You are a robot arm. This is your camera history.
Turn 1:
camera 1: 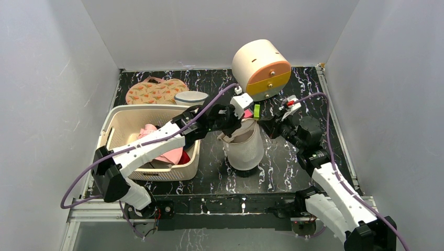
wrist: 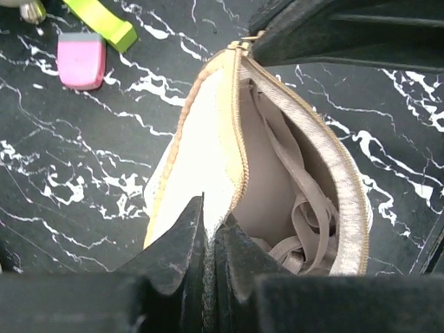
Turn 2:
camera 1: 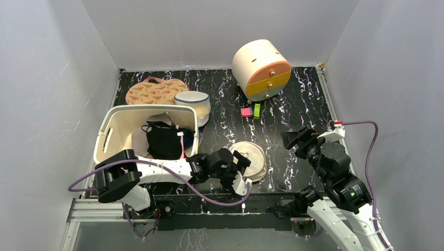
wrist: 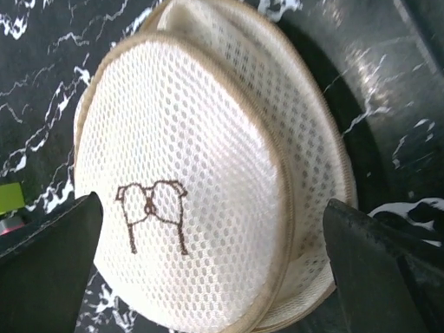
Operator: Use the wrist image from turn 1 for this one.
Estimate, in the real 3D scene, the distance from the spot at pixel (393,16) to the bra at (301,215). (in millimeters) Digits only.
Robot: 92
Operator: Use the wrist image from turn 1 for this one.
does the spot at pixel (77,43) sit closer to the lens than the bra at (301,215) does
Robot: No.
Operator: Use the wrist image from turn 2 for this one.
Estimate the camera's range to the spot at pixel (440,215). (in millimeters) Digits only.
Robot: 151
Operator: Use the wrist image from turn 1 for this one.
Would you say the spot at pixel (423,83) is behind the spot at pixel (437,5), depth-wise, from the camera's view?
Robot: Yes.
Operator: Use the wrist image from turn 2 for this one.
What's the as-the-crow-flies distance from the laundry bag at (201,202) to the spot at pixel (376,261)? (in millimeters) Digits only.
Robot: 88
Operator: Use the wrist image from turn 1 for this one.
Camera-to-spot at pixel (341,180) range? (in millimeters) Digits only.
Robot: 152
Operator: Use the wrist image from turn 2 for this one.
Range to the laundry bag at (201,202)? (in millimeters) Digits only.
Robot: 171
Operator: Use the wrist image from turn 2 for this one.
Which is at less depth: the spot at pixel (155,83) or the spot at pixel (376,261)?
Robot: spot at pixel (376,261)
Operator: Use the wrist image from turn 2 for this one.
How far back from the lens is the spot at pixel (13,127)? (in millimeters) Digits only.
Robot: 357
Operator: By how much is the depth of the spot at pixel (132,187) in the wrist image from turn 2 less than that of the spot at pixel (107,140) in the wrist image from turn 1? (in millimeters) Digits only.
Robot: 167
